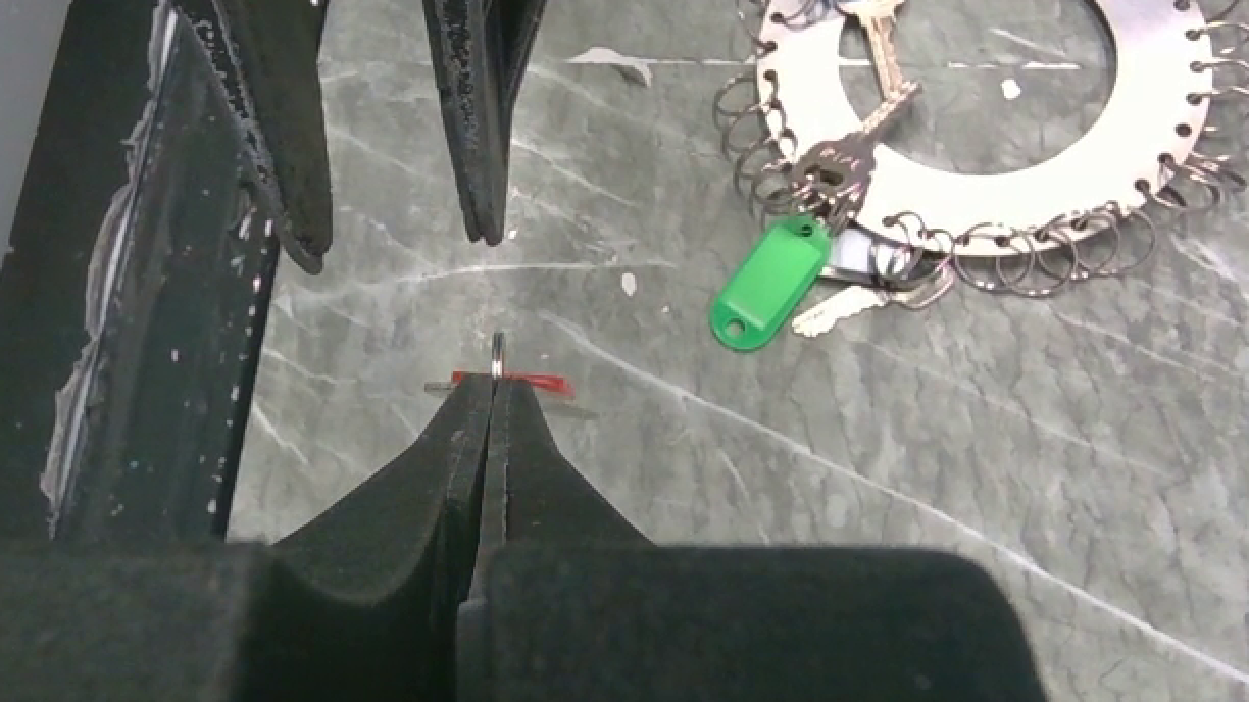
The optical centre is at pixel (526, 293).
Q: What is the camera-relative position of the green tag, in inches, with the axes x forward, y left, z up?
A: [11.4, -3.2, 0.1]
